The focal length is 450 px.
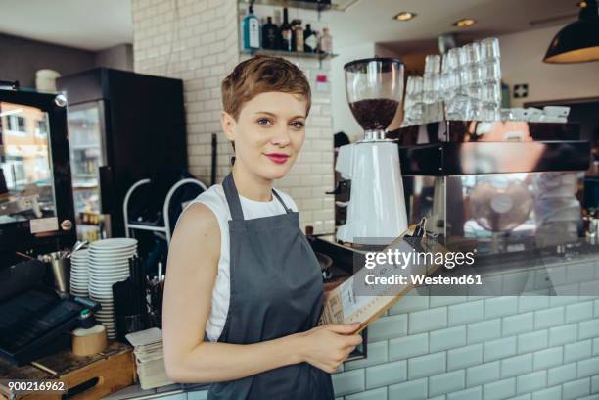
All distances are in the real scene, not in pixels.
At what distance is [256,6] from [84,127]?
2450 mm

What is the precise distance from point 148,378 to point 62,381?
0.22 metres

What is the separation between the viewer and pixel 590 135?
6.38 metres

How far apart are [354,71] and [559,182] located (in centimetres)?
108

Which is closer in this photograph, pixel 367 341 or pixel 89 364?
pixel 89 364

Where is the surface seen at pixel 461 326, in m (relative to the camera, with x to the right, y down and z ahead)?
(0.62, 0.49, 1.72)

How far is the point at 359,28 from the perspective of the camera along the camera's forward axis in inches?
245

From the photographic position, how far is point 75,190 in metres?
5.62

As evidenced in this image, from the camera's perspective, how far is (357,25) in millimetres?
6035

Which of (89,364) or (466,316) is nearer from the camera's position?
(89,364)

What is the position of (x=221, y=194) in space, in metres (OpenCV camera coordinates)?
(-0.20, -0.01, 1.13)

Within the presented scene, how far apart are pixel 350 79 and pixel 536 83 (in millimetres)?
5966

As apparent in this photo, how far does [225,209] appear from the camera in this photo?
108cm

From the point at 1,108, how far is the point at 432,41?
6310 mm

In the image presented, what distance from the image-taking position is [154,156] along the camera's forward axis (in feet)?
12.8

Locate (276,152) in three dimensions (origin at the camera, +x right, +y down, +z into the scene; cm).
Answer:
(-6, -12, 109)

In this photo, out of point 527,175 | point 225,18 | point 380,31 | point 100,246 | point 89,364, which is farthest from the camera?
point 380,31

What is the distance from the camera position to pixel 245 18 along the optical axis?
3434 millimetres

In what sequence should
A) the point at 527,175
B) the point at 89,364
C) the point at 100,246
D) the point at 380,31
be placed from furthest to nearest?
1. the point at 380,31
2. the point at 527,175
3. the point at 100,246
4. the point at 89,364

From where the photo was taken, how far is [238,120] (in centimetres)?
110

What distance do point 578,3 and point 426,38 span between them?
2044mm

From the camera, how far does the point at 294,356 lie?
104 cm

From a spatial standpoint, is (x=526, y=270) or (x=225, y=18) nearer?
(x=526, y=270)
